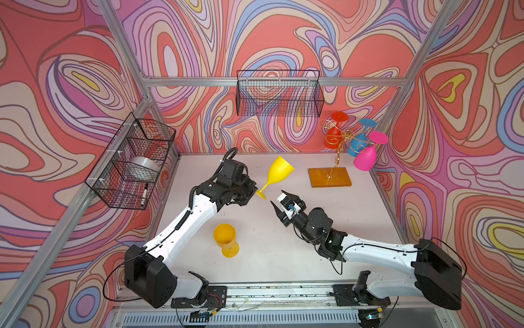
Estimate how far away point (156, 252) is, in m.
0.415
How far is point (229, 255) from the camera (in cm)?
84.8
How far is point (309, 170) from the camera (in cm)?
115.6
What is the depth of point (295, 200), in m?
0.686
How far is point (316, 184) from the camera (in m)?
1.094
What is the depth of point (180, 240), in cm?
44.5
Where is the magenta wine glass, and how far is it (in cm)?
(361, 162), 93.5 cm
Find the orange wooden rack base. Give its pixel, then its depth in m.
(331, 176), 1.103 m
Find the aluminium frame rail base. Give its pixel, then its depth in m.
(300, 304), 0.738 m
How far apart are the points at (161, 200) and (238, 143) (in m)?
0.531
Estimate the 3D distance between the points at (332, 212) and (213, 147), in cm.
78.3
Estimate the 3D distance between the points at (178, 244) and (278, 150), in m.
0.926
